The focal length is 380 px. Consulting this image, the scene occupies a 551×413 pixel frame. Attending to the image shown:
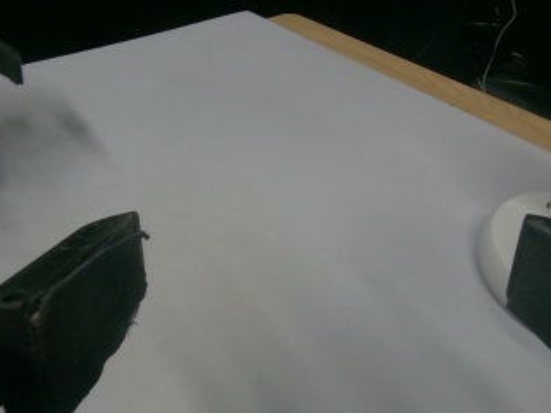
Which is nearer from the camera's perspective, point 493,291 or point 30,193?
point 493,291

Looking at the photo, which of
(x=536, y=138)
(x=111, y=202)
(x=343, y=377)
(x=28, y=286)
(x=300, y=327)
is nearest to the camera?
(x=28, y=286)

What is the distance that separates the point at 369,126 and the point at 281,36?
10.00 inches

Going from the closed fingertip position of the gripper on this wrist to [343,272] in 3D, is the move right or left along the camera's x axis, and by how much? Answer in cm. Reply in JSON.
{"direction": "right", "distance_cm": 3.4}

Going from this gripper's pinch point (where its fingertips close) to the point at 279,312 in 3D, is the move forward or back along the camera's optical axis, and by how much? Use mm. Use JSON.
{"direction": "forward", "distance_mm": 123}

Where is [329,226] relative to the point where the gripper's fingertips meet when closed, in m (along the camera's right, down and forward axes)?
(0.029, 0.009, 0.174)

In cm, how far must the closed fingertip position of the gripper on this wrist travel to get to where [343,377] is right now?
13.1

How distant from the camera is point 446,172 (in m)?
0.329

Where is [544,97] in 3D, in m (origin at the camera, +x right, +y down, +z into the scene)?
(1.298, -0.527, 1.748)

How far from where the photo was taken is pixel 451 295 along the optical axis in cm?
24.1

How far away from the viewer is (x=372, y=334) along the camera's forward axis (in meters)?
0.223

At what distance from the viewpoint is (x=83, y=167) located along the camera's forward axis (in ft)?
1.117

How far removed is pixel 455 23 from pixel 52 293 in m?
1.753

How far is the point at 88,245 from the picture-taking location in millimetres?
73

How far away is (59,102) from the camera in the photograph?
421 mm

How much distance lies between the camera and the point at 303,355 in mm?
215

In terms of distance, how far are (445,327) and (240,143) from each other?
237 mm

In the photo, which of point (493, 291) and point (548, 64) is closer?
point (493, 291)

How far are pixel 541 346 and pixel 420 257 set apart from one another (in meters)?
0.086

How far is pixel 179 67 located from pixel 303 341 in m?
0.390

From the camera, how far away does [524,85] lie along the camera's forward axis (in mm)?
1827

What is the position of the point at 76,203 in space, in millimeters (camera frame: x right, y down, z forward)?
(-161, -2, 307)

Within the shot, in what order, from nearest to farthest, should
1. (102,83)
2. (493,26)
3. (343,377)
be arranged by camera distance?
(343,377)
(102,83)
(493,26)

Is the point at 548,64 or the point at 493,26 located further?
the point at 548,64

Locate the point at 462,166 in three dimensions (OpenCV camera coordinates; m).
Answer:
(0.170, -0.037, 0.335)

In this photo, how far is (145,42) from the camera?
21.21 inches

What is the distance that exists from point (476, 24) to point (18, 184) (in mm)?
1763
